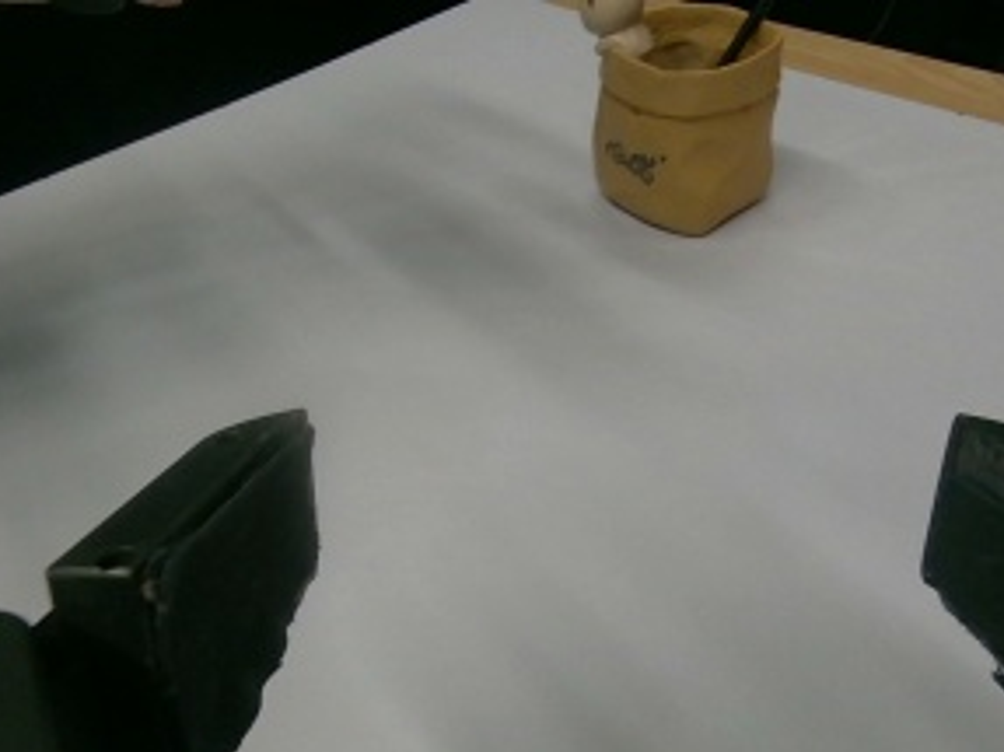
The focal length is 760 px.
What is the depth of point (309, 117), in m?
0.496
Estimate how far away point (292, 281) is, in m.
0.368
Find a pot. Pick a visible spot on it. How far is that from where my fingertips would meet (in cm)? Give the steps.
Where the fingertips would meet: at (604, 463), depth ~ 11.2 cm
Pot: at (687, 113), depth ~ 30.8 cm
Forward = object depth - fingertip depth = 30.8 - 11.2 = 19.6 cm
Right of the fingertips ~ 4.9 cm
Down from the fingertips ~ -13.1 cm
Total distance = sqrt(forward**2 + right**2 + down**2) = sqrt(19.6**2 + 4.9**2 + (-13.1)**2) = 24.1 cm
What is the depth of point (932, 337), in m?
0.285
